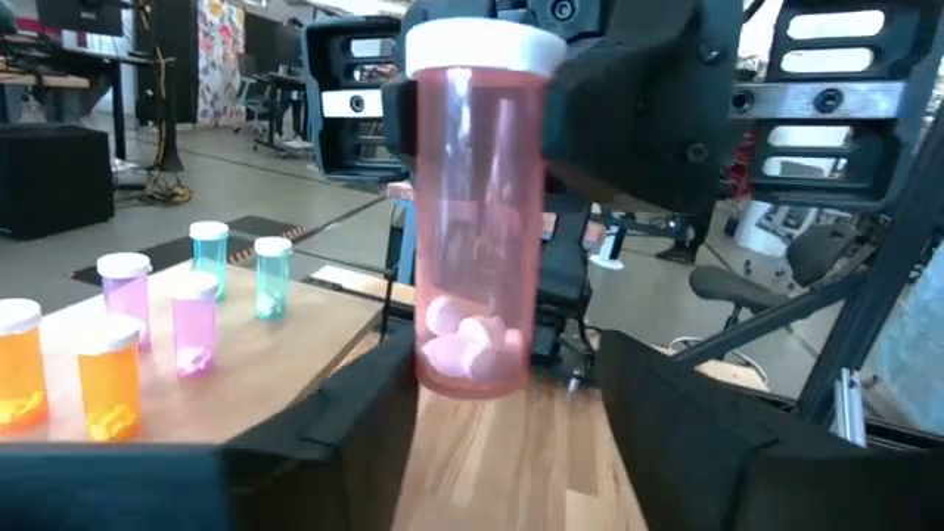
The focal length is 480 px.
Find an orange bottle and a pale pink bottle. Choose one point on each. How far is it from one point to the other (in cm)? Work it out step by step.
Orange bottle: pixel (24, 410), depth ≈ 23.5 cm
Pale pink bottle: pixel (483, 61), depth ≈ 7.9 cm
Difference across the image ≈ 24.8 cm
Depth difference = 23.5 - 7.9 = 15.6 cm
Distance = sqrt(difference across the image^2 + depth difference^2) = sqrt(24.8^2 + 15.6^2) = 29.3 cm
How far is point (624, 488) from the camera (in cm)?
47.8
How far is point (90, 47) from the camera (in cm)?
311.9
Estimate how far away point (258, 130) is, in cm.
549.0
